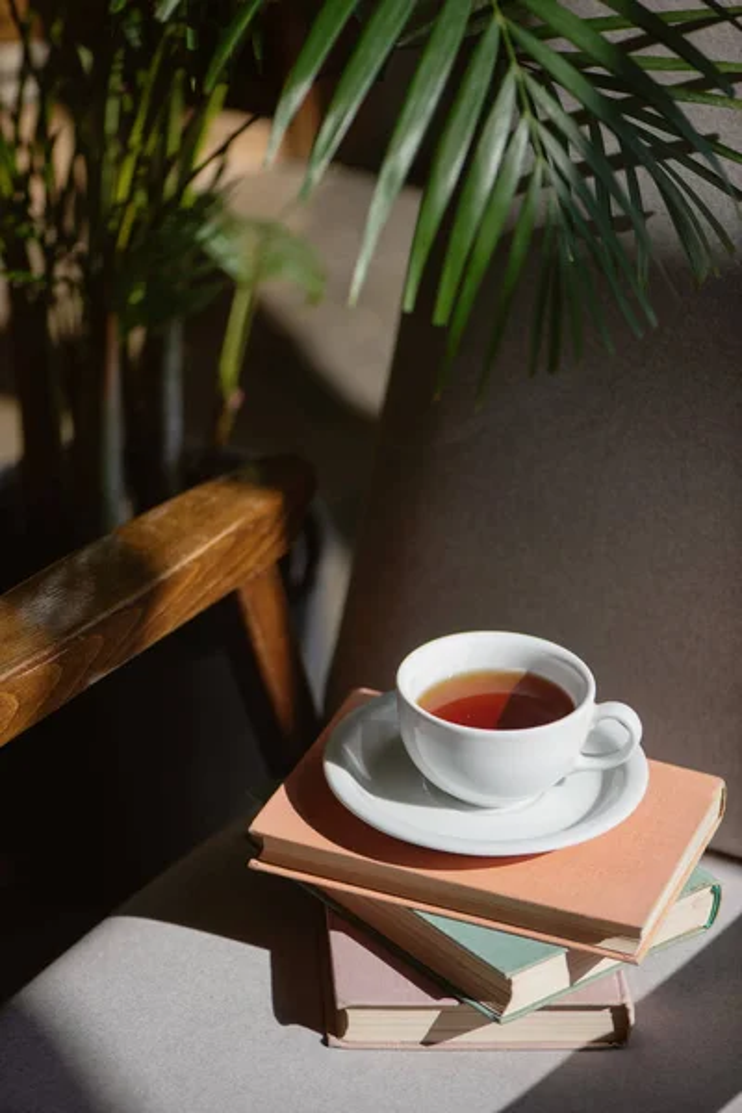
What length does the white saucer located at <459, 822> have?
a) 15cm
b) 9cm

a)

What length does the saucer rim located at <468, 843> have?
a) 22cm
b) 14cm

b)

What length does the book cover located at <503, 889> have?
a) 10cm
b) 3cm
c) 20cm
d) 5cm

c)

